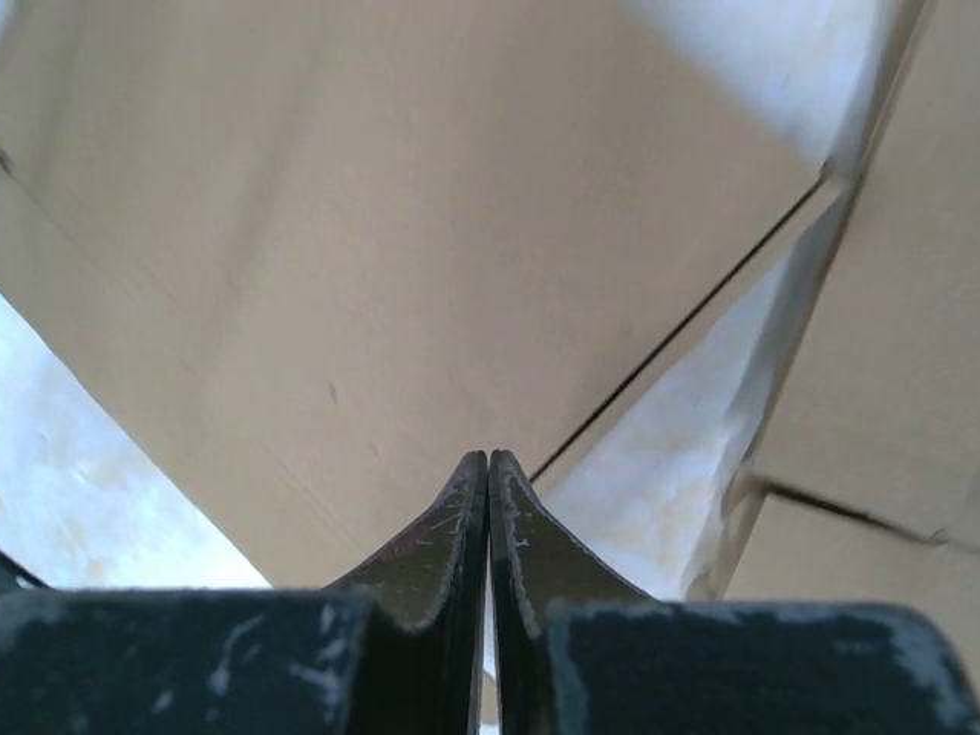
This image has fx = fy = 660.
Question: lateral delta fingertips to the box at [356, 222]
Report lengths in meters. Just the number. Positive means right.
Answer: -0.045

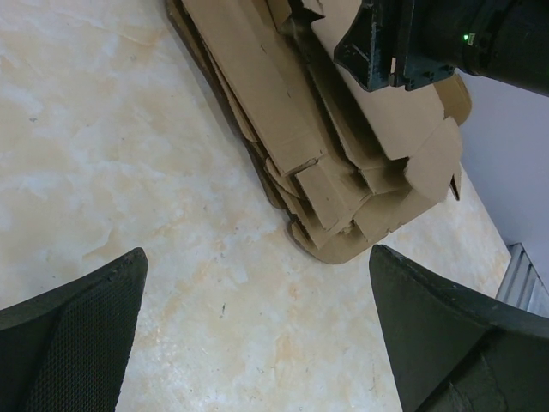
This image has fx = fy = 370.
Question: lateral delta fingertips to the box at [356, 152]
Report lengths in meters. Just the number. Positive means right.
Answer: 0.095

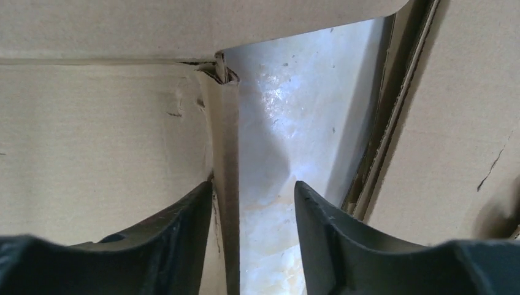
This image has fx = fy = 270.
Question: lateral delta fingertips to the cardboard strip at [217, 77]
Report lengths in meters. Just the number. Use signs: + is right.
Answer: -0.015

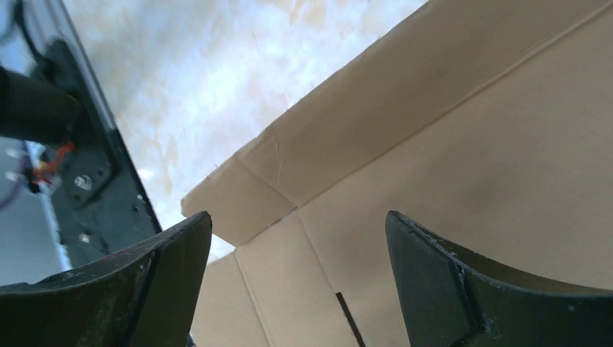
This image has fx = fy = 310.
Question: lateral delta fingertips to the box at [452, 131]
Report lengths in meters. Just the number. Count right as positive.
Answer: 0.090

